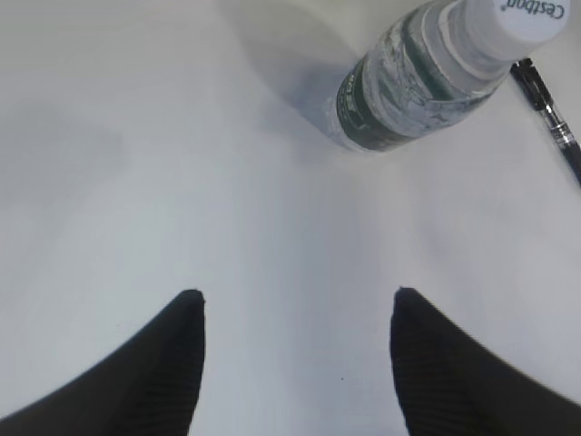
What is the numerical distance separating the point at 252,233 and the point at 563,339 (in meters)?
0.250

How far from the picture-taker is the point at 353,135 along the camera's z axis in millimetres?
279

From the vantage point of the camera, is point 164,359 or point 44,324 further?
point 44,324

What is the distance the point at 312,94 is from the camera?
31.2 centimetres

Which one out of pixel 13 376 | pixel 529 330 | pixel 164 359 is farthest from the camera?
pixel 529 330

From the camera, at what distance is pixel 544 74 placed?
0.345 meters

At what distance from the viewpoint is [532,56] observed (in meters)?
0.344

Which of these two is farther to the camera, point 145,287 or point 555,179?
point 555,179

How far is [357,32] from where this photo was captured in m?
0.319

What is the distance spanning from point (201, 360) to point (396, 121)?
159mm

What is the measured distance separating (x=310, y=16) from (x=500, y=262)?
22.6cm

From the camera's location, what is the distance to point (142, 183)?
0.953ft

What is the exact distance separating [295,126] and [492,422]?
0.854 feet

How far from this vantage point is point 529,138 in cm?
34.1

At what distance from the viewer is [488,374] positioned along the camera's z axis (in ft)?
0.257

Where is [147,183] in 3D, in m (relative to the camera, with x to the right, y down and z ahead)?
(-0.093, -0.013, 0.291)

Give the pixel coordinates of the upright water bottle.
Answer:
(427,76)

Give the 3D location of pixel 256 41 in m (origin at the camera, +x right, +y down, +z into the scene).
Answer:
(-0.024, -0.111, 0.306)
